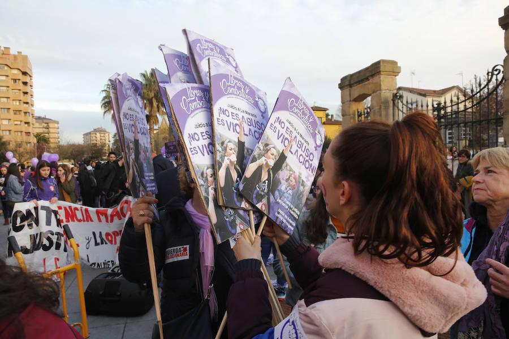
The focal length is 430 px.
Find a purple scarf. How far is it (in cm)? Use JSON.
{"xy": [205, 254], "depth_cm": 177.9}
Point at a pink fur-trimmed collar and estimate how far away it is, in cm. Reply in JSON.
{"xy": [414, 285], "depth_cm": 105.7}
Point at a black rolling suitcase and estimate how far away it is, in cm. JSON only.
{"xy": [117, 296], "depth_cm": 355.3}
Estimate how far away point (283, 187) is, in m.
1.682
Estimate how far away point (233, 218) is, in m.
1.556
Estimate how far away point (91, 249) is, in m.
3.958
